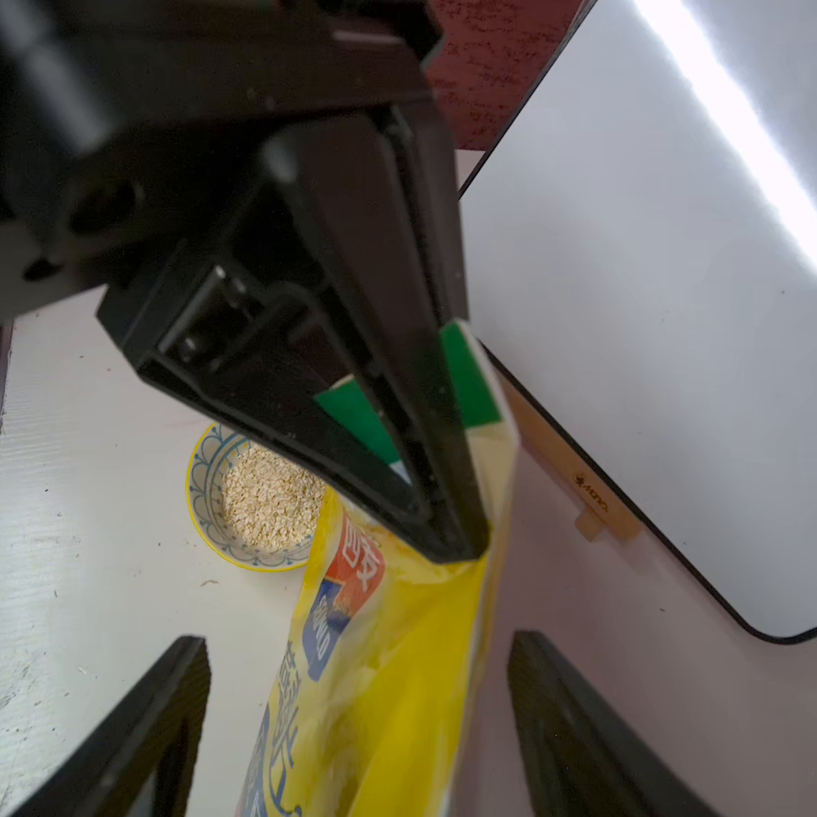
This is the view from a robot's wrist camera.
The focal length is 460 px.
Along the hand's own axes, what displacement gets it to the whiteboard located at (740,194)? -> Right by 259 mm, then up by 65 mm, then forward by 275 mm.
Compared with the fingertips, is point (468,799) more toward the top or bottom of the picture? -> Bottom.
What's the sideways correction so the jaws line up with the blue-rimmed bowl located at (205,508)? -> Left by 106 mm.
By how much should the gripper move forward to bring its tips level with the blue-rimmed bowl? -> 192 mm.
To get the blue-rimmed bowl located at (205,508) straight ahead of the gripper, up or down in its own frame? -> Down.
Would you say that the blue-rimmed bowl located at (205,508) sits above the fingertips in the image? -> Yes.
